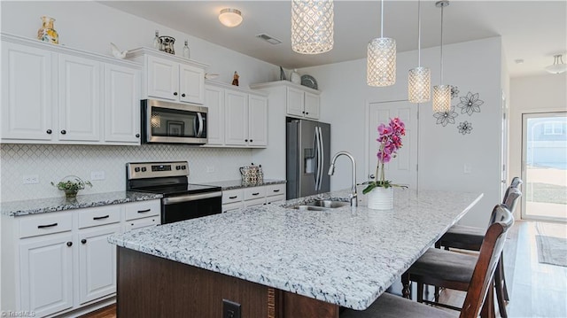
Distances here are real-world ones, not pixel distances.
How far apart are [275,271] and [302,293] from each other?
133 mm

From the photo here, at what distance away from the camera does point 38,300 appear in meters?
2.41

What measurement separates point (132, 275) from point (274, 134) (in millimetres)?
3595

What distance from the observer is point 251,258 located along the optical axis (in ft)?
3.89

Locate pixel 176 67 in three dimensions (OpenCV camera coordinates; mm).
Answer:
(-1076, -920, 3543)

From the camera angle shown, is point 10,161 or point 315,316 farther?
point 10,161

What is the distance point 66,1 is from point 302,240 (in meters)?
3.08

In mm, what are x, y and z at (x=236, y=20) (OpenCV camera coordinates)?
(-460, -1341, 3410)

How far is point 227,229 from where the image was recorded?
1619mm

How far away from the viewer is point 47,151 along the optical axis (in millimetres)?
2918

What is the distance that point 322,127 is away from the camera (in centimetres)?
524

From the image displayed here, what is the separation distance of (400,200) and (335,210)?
0.76 metres

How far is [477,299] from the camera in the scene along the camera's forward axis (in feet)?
3.84

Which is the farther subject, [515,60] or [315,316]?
[515,60]

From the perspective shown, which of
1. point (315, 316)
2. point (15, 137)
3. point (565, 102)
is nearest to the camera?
point (315, 316)

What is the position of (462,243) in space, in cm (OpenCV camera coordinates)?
(137, 65, 270)

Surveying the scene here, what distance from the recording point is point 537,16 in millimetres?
3588

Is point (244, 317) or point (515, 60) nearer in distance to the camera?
point (244, 317)

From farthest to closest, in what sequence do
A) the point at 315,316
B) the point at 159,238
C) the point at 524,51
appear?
the point at 524,51 → the point at 159,238 → the point at 315,316

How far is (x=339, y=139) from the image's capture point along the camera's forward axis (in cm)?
545

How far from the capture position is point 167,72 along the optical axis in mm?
3459

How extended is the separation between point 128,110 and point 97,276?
4.72ft

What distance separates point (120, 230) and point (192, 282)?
6.15 ft
